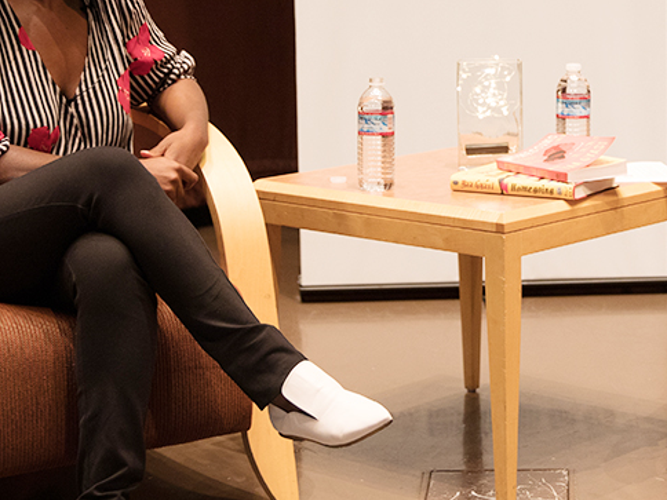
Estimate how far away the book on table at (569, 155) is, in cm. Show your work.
Edges: (496, 159), (625, 167)
Real span: about 23.6 cm
Span in the image = sqrt((625 - 496)^2 + (167 - 159)^2) = 129 px
Focal length: about 1420 px
Depth = focal length * real span / span in the image = 1420 * 23.6 / 129 = 259.8 cm
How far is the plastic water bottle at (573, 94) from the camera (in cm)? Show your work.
Edges: (573, 62), (573, 134)
Real span: about 14.6 cm
Span in the image = 134 - 62 = 72 px
Depth = focal length * real span / span in the image = 1420 * 14.6 / 72 = 287.9 cm
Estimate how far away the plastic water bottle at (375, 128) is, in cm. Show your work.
Edges: (375, 78), (375, 191)
Real span: about 20.9 cm
Span in the image = 191 - 78 = 113 px
Depth = focal length * real span / span in the image = 1420 * 20.9 / 113 = 262.6 cm
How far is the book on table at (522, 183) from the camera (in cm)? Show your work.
Edges: (453, 173), (615, 185)
Real span: about 29.0 cm
Span in the image = sqrt((615 - 453)^2 + (185 - 173)^2) = 162 px
Depth = focal length * real span / span in the image = 1420 * 29.0 / 162 = 254.2 cm
